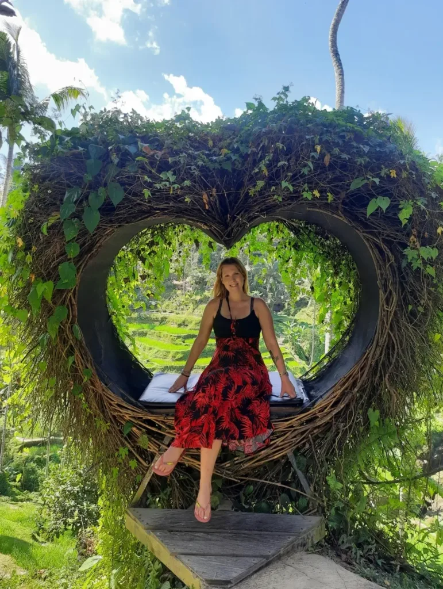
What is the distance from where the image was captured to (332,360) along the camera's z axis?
2.87 metres

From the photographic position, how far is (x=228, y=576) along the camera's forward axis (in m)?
1.57

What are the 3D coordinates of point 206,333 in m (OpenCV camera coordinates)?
(-0.10, 0.27, 2.48)

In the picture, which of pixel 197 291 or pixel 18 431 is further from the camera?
pixel 197 291

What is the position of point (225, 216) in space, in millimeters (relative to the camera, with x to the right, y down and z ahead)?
(24, -468, 2131)

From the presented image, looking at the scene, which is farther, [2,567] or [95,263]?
[2,567]

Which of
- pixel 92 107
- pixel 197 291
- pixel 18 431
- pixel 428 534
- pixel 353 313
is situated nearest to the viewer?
pixel 92 107

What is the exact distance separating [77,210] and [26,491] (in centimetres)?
991

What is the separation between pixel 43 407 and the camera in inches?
88.7

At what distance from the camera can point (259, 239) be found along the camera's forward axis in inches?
159

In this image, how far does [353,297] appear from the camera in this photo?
283 cm

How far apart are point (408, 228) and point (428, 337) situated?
26.2 inches

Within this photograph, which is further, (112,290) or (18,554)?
(18,554)

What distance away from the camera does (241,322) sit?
7.74 feet

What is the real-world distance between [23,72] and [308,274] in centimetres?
1384

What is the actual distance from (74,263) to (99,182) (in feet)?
1.62

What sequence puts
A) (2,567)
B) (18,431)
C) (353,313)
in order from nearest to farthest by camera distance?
(353,313) < (18,431) < (2,567)

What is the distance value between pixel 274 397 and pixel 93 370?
1.17 meters

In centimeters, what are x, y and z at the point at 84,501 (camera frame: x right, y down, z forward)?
(-276, 417, 715)

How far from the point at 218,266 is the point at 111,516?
6.34 ft

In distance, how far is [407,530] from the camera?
85.0 inches

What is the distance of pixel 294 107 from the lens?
69.9 inches

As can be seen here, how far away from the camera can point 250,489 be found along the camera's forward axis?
2154 mm
